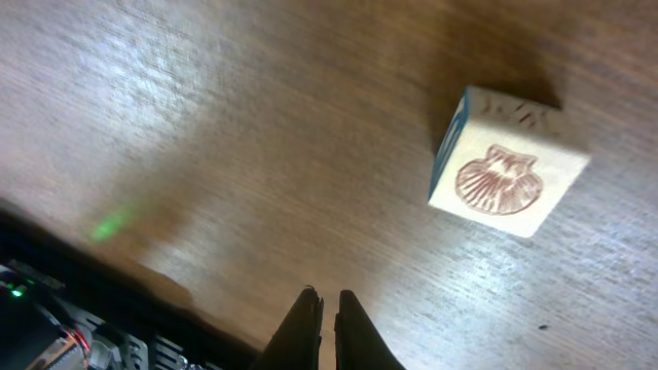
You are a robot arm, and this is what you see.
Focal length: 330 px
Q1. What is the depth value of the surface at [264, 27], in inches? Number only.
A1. 4.7

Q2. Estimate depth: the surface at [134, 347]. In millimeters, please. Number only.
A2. 244

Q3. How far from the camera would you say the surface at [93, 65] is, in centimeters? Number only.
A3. 15.5

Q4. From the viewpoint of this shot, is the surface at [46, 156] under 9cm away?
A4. No

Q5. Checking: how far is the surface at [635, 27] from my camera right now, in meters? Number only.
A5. 0.087

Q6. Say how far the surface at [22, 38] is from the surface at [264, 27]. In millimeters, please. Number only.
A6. 133

